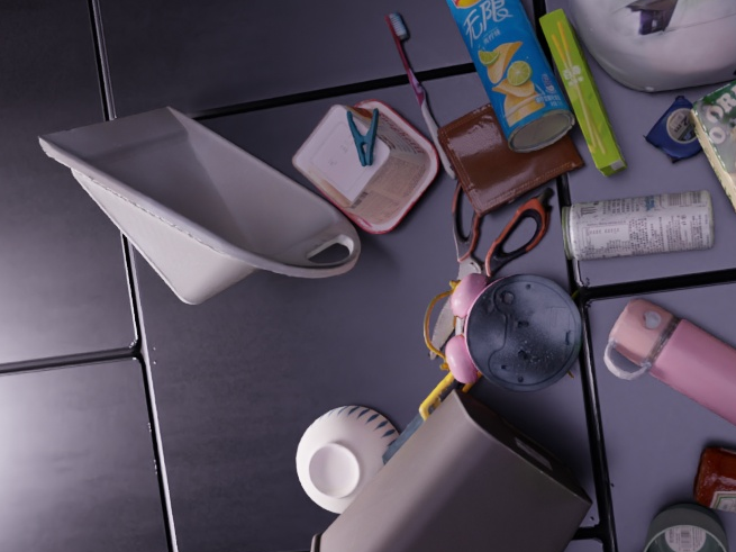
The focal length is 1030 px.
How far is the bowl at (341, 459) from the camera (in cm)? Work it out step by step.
Edge pixels: (377, 410), (305, 494)
True span ≈ 11.7 cm
Span in the image = √((377 - 305)² + (494 - 410)²) = 111 px
Depth = focal length · true span / span in the image = 1030 · 11.7 / 111 = 108.6 cm
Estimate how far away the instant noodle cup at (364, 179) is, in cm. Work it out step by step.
Edge pixels: (320, 120), (415, 204)
True span ≈ 12.9 cm
Span in the image = √((415 - 320)² + (204 - 120)²) = 127 px
Depth = focal length · true span / span in the image = 1030 · 12.9 / 127 = 104.6 cm
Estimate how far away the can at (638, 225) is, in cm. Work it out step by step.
Edge pixels: (565, 232), (713, 219)
True span ≈ 14.8 cm
Span in the image = √((713 - 565)² + (232 - 219)²) = 149 px
Depth = focal length · true span / span in the image = 1030 · 14.8 / 149 = 102.3 cm
